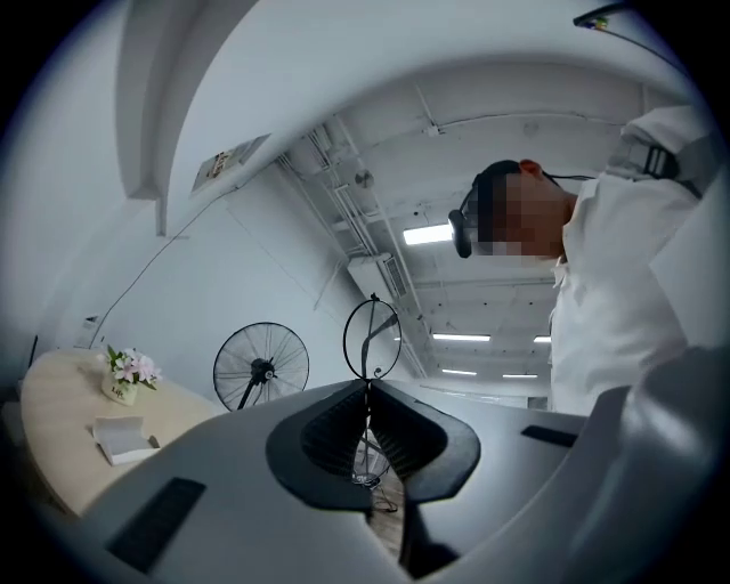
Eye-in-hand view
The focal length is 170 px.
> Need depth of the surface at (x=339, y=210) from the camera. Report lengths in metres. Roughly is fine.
It's roughly 2.3 meters from the lens.
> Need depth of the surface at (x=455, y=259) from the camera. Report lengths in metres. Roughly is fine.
It's roughly 2.7 meters from the lens.
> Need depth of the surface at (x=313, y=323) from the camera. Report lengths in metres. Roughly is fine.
It's roughly 2.4 meters from the lens.
